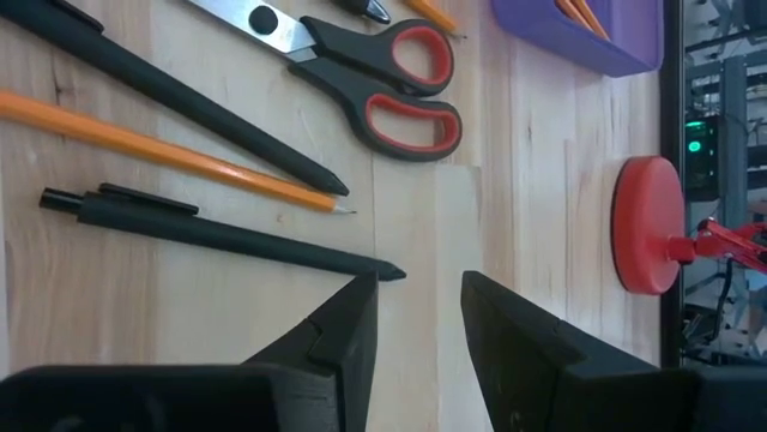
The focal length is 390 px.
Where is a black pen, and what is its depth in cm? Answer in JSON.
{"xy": [128, 210], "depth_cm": 12.3}
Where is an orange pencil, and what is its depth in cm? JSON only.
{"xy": [25, 109], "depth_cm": 11.0}
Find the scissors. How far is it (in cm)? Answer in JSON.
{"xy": [344, 61], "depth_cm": 17.6}
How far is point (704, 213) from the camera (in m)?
2.555
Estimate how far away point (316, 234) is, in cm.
17.5
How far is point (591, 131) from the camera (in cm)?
35.2
